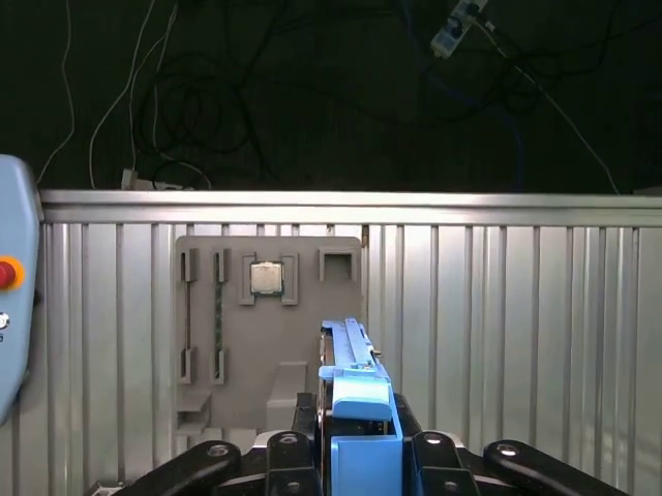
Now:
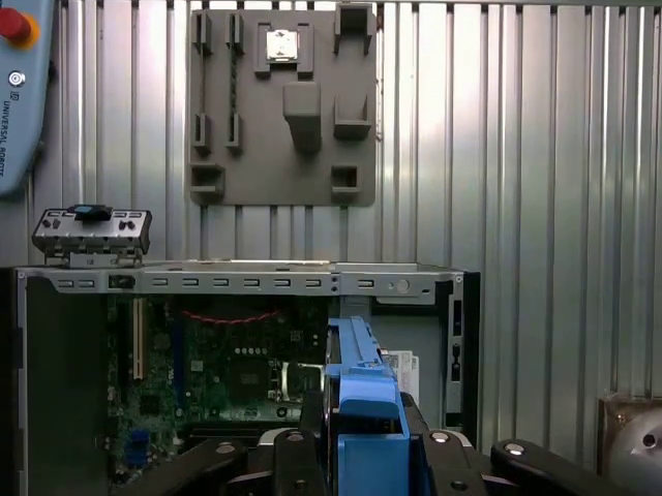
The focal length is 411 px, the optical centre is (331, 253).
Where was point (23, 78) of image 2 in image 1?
[7, 319]
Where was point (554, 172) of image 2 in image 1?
[536, 387]
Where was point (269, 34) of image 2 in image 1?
[253, 267]
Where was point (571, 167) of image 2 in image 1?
[553, 382]
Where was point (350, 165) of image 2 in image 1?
hidden
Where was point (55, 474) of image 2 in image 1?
out of view
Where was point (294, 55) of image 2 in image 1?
[278, 287]
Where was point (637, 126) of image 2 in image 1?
[617, 340]
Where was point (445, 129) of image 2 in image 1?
[429, 348]
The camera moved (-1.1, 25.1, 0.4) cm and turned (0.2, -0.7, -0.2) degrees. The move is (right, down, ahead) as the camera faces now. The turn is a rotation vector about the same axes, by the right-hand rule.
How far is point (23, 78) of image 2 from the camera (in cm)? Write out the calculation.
Same point in image 1: (7, 319)
Lens distortion: small
With the camera's turn undone = (7, 319) rotated by (-0.2, 0.7, 0.2) degrees = (15, 319)
Shift in y = 319 − 78 = 241 px
Pixels from centre = 319 − 253 = 66 px
Depth = (focal length × move down − pixels from centre × move ahead) / shift = (411 × 25.1 − 66 × 0.4) / 241 = (10316.1 − 26.4) / 241 = 10289.7 / 241 = 42.7 cm
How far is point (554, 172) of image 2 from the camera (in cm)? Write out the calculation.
Same point in image 1: (536, 387)
Lens distortion: small
With the camera's turn undone = (536, 387) rotated by (-0.2, 0.7, 0.2) degrees = (542, 390)
Shift in y = 390 − 172 = 218 px
Pixels from centre = 390 − 253 = 137 px
Depth = (focal length × move down − pixels from centre × move ahead) / shift = (411 × 25.1 − 137 × 0.4) / 218 = (10316.1 − 54.8) / 218 = 10261.3 / 218 = 47.1 cm
